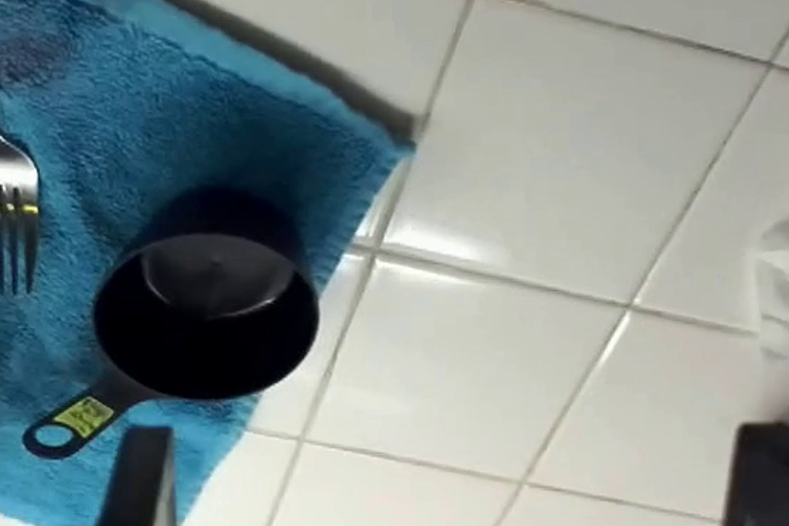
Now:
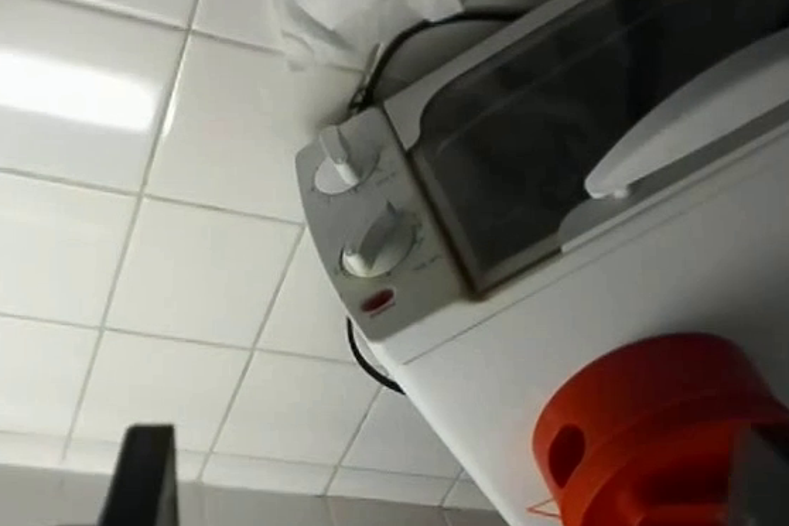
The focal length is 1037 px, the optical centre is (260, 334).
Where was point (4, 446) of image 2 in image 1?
out of view
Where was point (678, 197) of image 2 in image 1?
out of view
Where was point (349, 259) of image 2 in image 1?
out of view
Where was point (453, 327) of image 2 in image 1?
out of view
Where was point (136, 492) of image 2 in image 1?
on the gripper
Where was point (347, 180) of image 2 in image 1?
out of view
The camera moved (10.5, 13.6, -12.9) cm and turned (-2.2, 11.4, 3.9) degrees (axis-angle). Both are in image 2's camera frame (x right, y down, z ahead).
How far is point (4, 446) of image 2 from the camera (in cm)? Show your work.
Match in image 1: out of view, so can't triangulate
Estimated depth ~ 77.9 cm
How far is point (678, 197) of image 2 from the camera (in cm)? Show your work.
Match in image 1: out of view, so can't triangulate
Estimated depth ~ 45.5 cm
